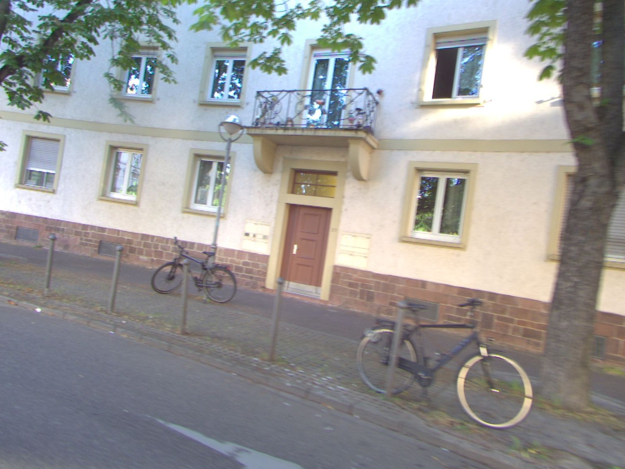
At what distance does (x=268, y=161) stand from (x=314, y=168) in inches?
49.3

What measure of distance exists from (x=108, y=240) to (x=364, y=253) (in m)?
7.87

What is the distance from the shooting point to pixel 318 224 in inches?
434

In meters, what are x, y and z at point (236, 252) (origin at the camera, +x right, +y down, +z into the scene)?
(-2.07, 0.48, 11.58)

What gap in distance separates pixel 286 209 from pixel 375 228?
8.25 feet

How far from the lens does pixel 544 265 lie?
27.1 feet

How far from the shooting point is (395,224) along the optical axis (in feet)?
32.4

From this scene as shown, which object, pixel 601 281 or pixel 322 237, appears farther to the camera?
pixel 322 237

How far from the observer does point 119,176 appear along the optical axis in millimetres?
13713

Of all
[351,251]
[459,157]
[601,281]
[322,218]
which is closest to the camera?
[601,281]

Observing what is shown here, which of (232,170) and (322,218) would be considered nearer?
(322,218)

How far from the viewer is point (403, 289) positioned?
9.57m

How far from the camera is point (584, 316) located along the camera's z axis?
4840 mm

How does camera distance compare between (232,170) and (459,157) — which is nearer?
(459,157)

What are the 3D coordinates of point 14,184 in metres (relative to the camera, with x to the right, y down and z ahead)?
(-9.52, -1.54, 13.72)

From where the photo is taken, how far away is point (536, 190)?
8.47 meters

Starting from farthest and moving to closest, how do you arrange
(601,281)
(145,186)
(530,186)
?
(145,186) > (530,186) > (601,281)

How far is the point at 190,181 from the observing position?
40.4 ft

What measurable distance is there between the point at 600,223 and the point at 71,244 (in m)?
13.6

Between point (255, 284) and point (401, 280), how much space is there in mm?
3882

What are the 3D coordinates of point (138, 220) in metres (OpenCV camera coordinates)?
(-5.16, -0.40, 12.74)

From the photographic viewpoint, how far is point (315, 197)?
1292cm

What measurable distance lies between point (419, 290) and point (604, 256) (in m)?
4.75
